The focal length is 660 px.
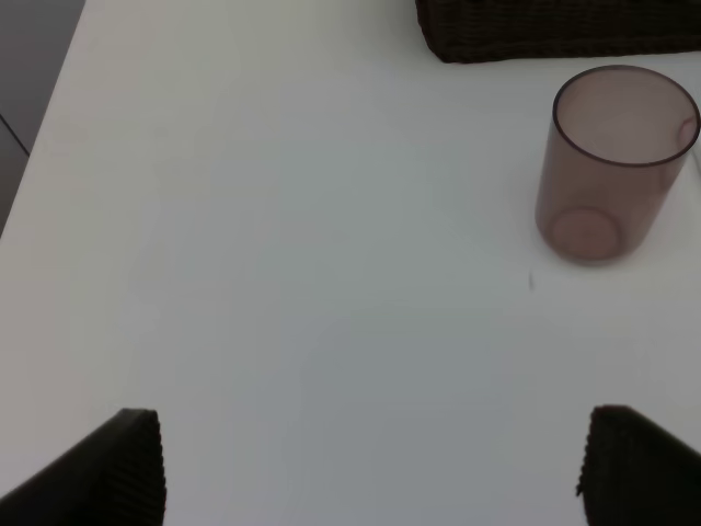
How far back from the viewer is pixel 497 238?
408 mm

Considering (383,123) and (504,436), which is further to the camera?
(383,123)

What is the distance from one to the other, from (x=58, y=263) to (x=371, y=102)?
236 mm

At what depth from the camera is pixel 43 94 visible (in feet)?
2.731

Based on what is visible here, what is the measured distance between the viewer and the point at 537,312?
0.379 meters

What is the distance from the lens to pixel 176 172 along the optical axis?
455 mm

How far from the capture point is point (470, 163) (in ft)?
1.444

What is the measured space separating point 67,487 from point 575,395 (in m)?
0.310

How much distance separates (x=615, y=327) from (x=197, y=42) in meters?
0.371

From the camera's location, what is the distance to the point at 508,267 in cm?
39.6

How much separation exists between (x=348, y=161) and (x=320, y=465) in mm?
203

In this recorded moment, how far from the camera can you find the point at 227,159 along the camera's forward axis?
1.502 feet

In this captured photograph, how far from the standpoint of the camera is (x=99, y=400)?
1.211ft

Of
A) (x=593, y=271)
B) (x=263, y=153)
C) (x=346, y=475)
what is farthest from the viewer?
(x=263, y=153)

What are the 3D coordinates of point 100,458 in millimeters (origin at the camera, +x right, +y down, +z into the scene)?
(-34, 27, 92)

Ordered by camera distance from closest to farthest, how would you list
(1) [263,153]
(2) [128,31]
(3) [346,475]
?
(3) [346,475] → (1) [263,153] → (2) [128,31]

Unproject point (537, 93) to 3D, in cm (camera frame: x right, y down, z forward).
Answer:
(13.1, -11.7, 47.0)

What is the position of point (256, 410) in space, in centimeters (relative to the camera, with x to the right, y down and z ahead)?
(-5.0, 8.1, 36.0)

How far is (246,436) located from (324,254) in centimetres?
11.9

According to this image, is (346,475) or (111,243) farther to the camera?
(111,243)

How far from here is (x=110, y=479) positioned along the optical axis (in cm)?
9.3

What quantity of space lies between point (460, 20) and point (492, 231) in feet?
0.515

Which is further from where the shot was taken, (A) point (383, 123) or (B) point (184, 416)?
(A) point (383, 123)
